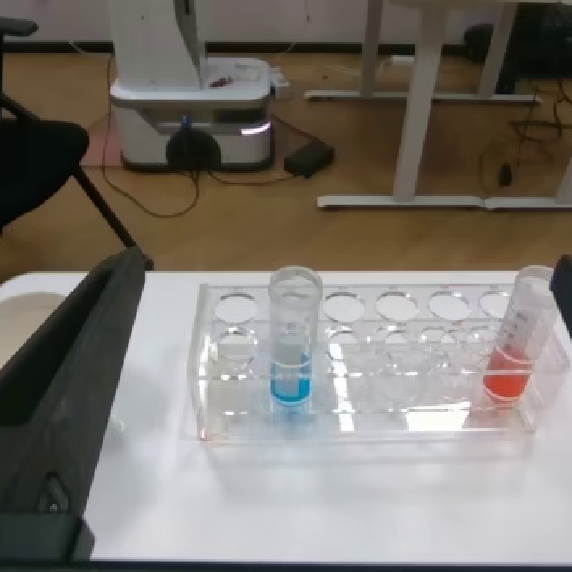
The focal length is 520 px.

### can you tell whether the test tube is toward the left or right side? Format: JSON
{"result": "right"}

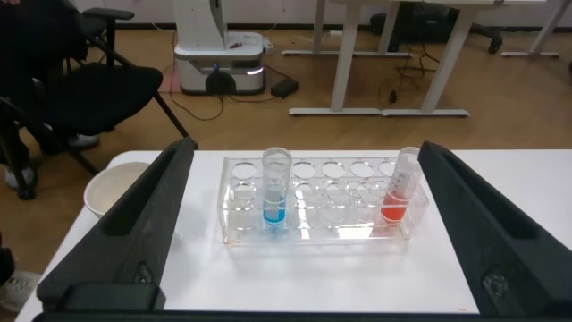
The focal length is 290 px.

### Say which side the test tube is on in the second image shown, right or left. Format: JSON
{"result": "right"}

